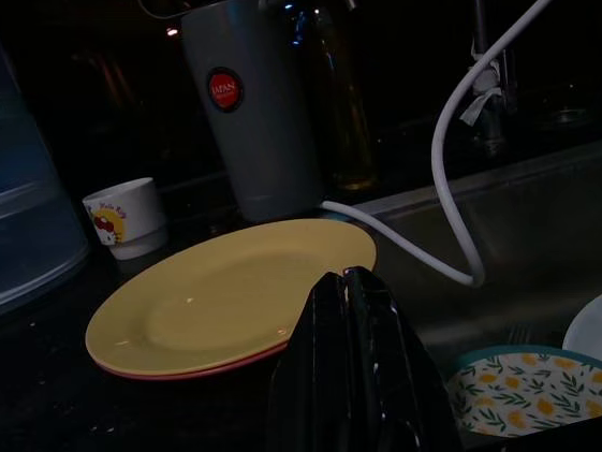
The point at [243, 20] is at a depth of 45.8 cm.
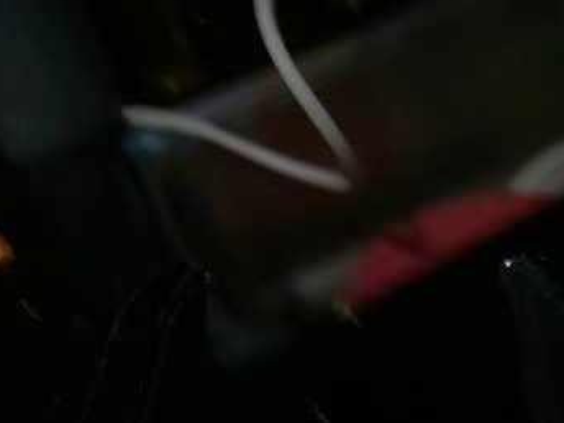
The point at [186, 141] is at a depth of 56.1 cm.
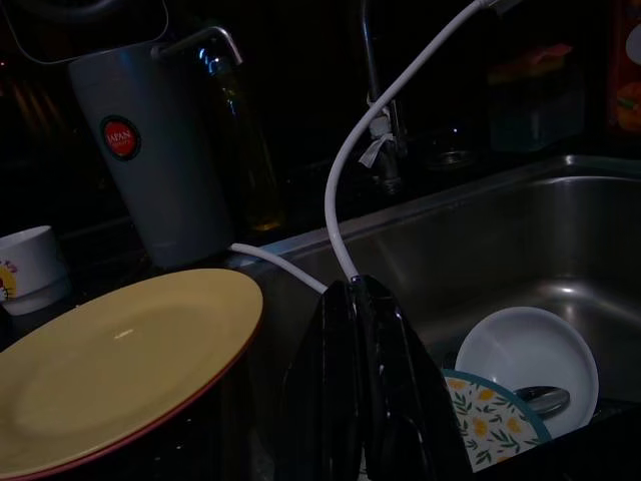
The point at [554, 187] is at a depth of 59.0 cm.
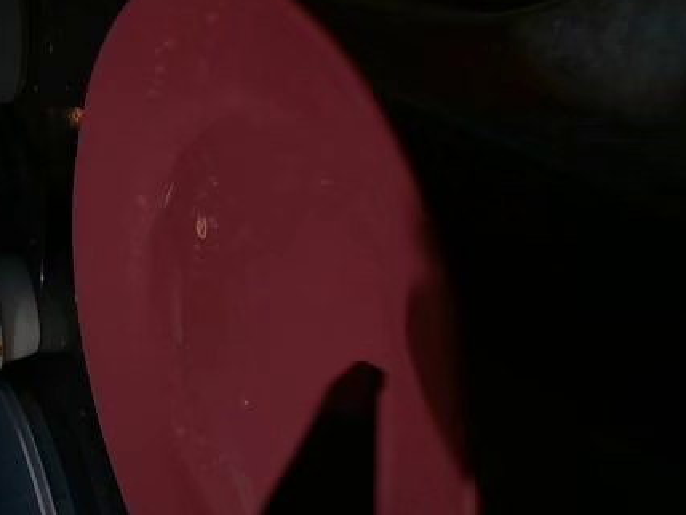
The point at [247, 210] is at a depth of 17.1 cm.
